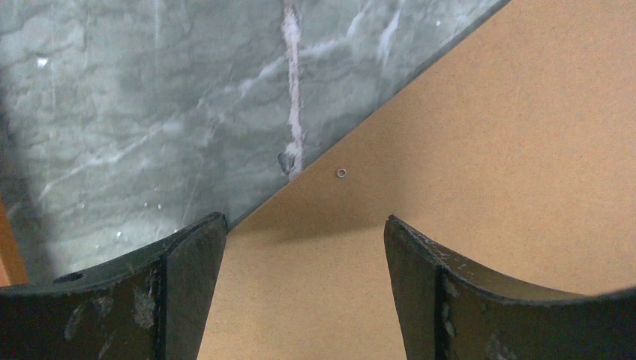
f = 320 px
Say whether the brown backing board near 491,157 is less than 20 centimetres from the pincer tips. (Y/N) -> Y
